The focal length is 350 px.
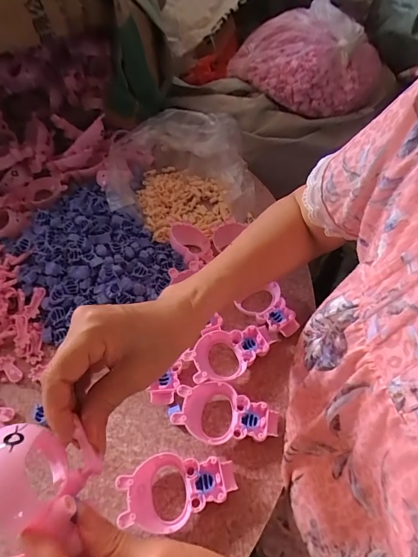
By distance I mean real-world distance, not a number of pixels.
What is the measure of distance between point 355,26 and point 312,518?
2.710 feet

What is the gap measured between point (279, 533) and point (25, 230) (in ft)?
1.777

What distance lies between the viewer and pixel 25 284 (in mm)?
456

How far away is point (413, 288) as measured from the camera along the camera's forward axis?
210 mm

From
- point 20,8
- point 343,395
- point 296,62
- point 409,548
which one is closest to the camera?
point 409,548

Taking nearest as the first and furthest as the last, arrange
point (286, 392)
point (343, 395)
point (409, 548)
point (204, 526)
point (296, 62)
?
point (409, 548)
point (343, 395)
point (204, 526)
point (286, 392)
point (296, 62)

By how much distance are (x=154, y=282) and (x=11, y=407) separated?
0.706 feet

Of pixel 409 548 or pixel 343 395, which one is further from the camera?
pixel 343 395

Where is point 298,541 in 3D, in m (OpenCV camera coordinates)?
(0.090, 0.263, 0.354)

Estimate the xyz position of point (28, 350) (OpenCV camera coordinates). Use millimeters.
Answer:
(-215, 86, 421)

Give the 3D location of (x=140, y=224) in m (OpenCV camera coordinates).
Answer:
(-0.107, -0.084, 0.552)

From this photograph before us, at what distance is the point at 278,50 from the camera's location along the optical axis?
688 mm

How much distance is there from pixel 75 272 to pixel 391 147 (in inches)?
14.71

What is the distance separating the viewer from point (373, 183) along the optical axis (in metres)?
0.289

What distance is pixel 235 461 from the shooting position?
1.135 ft

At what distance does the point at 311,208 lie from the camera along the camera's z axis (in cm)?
36.0

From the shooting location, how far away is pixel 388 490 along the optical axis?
0.228 m

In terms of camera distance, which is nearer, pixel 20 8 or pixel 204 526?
pixel 204 526

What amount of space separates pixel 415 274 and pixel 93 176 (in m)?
0.582

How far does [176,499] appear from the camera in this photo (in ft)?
1.077

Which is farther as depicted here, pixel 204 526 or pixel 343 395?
pixel 204 526

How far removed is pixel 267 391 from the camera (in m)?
0.389

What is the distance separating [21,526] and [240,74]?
80.2cm
